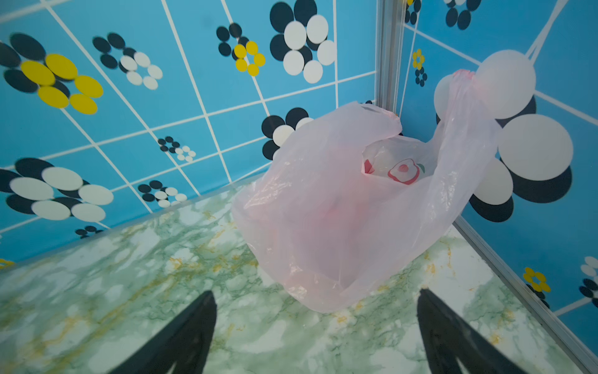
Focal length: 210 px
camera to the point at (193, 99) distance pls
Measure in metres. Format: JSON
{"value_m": 0.395}
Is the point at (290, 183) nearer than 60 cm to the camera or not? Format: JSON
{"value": true}
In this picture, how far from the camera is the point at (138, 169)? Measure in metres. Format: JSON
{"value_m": 0.445}
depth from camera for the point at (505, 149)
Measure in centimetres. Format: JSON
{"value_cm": 28.6}
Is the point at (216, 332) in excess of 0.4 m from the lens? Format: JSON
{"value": false}
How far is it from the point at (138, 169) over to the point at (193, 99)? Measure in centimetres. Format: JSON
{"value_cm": 19.8}
